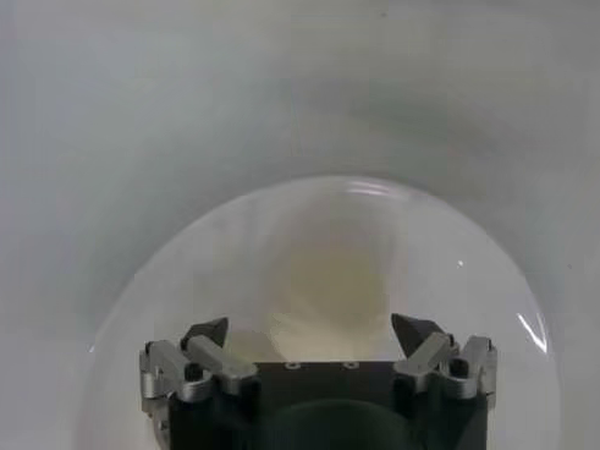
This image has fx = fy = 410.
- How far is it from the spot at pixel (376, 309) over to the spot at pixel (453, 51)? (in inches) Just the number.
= 7.3
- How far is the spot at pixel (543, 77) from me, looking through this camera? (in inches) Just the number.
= 11.5
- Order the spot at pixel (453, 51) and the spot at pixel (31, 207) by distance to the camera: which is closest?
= spot at pixel (31, 207)
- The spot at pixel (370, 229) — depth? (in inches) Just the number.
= 10.4
